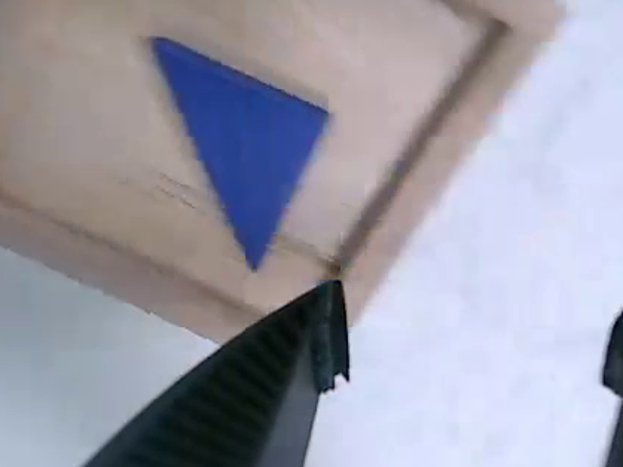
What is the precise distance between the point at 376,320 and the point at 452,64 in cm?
7.6

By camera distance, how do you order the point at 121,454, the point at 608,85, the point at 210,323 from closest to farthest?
the point at 121,454 < the point at 608,85 < the point at 210,323

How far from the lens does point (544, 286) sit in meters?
0.183

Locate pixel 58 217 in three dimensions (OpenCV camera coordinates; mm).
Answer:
(-67, -4, 189)

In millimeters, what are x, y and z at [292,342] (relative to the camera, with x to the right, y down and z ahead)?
(-3, 18, 112)

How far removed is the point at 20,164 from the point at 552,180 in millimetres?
139

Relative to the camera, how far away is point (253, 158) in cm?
17.3

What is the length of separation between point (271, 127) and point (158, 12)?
3.7cm

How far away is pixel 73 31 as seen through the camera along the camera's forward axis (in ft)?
0.550

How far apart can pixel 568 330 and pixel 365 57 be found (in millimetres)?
97

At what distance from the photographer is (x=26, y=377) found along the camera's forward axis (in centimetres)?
21.3

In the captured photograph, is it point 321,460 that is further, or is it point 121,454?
point 321,460

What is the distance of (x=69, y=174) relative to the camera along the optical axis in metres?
0.183

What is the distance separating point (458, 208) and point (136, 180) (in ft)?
0.281

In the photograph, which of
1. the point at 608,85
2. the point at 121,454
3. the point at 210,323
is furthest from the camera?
the point at 210,323

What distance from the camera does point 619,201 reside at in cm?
17.1

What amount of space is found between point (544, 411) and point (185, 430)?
0.140 meters

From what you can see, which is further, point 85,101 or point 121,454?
point 85,101

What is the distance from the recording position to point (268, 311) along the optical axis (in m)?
0.195

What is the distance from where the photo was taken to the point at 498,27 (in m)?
0.156

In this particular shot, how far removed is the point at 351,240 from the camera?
7.17 inches

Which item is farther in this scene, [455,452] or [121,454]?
[455,452]

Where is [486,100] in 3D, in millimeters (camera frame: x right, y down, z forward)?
(44, -33, 163)
